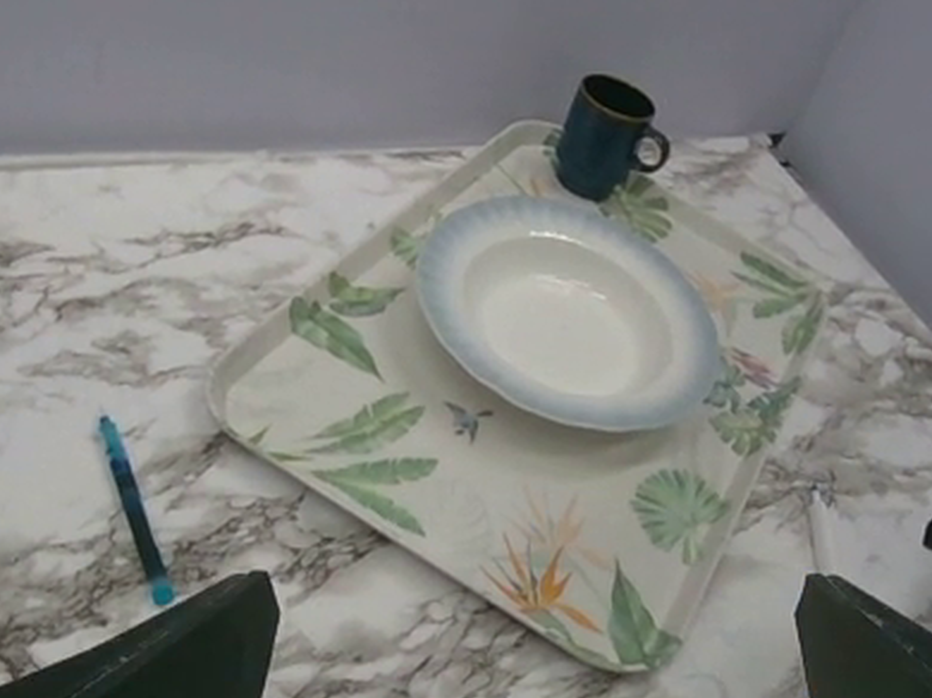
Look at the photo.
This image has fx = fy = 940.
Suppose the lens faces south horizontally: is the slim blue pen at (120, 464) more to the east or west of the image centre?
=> east
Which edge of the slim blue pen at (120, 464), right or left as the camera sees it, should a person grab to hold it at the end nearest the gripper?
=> right
